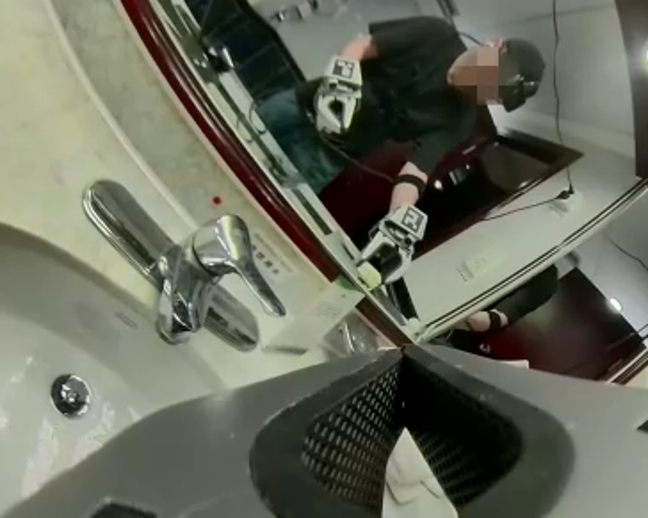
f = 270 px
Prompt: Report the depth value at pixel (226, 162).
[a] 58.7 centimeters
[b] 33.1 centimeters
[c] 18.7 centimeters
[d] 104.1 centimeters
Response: b

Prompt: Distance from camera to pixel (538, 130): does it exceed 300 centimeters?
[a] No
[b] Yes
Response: a

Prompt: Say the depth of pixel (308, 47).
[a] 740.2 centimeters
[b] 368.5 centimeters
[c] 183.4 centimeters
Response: c

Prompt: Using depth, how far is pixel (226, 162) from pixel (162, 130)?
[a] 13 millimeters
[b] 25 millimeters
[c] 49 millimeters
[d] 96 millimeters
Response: d

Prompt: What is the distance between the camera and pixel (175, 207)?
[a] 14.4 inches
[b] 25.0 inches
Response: a

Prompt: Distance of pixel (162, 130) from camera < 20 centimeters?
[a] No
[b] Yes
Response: a

